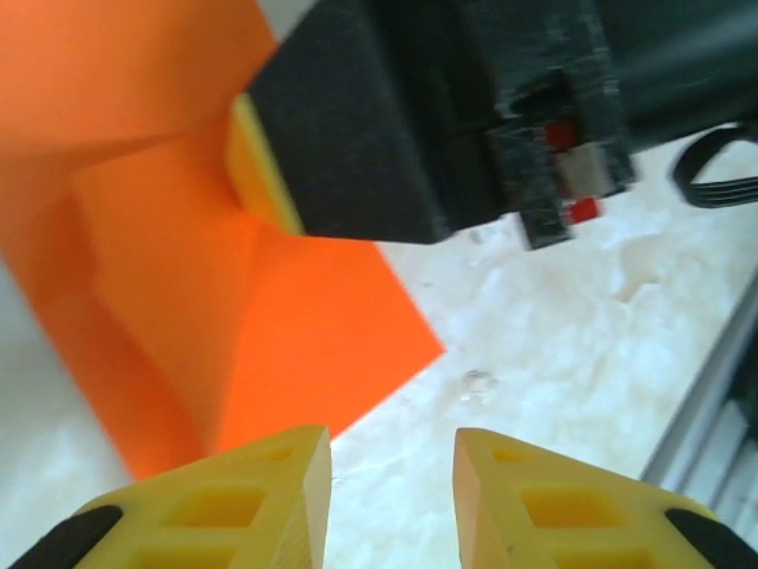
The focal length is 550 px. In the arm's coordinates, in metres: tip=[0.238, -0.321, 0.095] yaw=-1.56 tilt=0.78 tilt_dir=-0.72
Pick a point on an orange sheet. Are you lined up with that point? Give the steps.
Orange sheet: pixel (208, 330)
Where the gripper would land, going straight down: (240, 390)
Offset right in the picture ≈ -0.010 m
Offset up in the picture ≈ 0.018 m
Picture right, in the arm's axes = (cos(yaw), sin(yaw)) = (cos(-1.56), sin(-1.56)) = (0.011, -1.000)
Picture up, in the arm's axes = (-sin(yaw), cos(yaw)) = (1.000, 0.011)
Move = offset right × picture right + offset up × picture up = -0.010 × (0.011, -1.000) + 0.018 × (1.000, 0.011) = (0.018, 0.010) m
Target = tip + move = (0.238, -0.321) + (0.018, 0.010) = (0.256, -0.311) m
Distance to move = √(0.018² + 0.010²) = 0.021 m
Lined up (within 0.02 m)? 0.021 ≥ 0.02, so no
